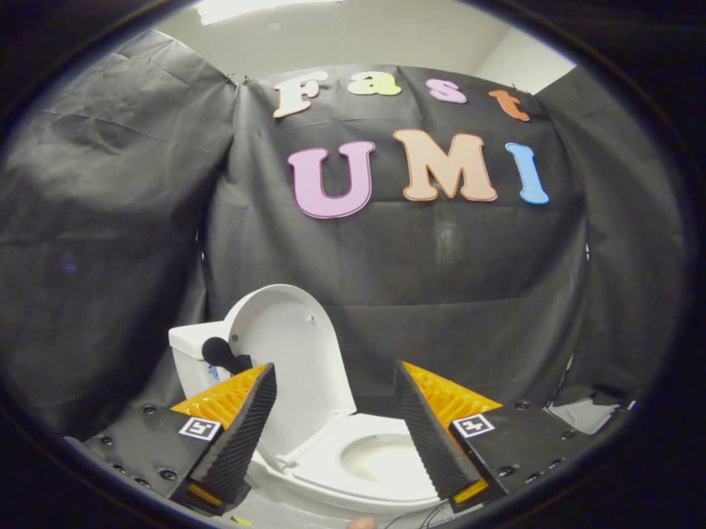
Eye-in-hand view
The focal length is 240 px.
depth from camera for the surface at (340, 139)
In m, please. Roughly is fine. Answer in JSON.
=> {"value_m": 0.75}
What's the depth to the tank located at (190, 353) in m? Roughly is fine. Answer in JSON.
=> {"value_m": 0.26}
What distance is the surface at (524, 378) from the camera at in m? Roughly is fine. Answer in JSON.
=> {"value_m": 0.65}
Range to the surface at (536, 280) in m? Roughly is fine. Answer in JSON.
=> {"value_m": 0.69}
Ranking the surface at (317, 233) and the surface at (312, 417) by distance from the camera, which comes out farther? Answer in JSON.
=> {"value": "surface at (317, 233)"}
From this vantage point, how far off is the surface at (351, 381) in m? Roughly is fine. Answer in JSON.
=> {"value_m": 0.71}
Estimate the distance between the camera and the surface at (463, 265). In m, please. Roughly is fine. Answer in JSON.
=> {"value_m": 0.71}
